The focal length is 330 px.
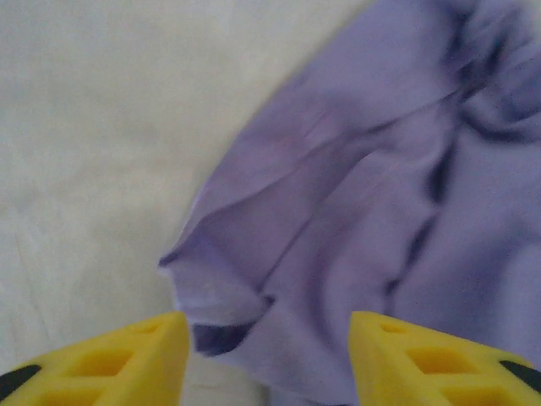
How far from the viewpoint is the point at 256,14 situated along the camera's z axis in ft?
0.625

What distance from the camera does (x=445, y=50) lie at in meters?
0.236

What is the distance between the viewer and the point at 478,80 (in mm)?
227

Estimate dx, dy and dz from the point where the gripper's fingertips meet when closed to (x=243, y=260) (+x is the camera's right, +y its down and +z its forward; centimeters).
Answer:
(-1.2, -0.6, 8.2)

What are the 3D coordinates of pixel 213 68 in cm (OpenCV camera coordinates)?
(-2.8, -7.3, 17.8)

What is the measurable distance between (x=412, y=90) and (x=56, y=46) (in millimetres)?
208

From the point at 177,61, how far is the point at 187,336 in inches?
5.42

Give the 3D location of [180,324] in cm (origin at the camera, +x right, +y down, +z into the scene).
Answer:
(-2.2, 3.2, 8.7)

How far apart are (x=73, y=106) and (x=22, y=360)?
11.2 centimetres

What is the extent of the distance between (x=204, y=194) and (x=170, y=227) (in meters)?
0.024

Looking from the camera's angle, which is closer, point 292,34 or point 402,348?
point 402,348

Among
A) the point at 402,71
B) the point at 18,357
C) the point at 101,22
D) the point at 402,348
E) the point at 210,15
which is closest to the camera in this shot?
the point at 402,348

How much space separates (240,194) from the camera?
0.177 meters

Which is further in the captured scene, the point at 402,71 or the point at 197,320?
the point at 402,71

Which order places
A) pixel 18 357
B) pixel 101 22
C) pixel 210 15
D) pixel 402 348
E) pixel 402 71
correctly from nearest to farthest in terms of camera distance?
pixel 402 348 → pixel 18 357 → pixel 101 22 → pixel 210 15 → pixel 402 71

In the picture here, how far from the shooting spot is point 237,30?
185 millimetres

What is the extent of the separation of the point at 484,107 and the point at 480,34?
52 mm

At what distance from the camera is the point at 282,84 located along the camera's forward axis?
0.194 metres

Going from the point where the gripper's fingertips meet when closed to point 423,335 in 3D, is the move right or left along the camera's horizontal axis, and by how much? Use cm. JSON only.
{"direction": "right", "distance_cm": 3.5}

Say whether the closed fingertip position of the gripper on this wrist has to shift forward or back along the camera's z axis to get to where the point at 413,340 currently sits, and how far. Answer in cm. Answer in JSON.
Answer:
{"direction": "back", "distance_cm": 2.1}

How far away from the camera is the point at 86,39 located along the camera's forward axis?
0.155 m

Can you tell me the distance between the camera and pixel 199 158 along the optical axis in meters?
0.172

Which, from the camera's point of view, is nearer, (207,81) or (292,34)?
(207,81)

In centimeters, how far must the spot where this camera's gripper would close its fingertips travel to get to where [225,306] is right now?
6.5

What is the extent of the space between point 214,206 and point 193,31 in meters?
0.094

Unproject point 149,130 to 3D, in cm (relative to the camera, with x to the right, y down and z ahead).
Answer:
(-5.8, -3.6, 16.3)

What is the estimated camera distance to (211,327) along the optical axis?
15.1cm
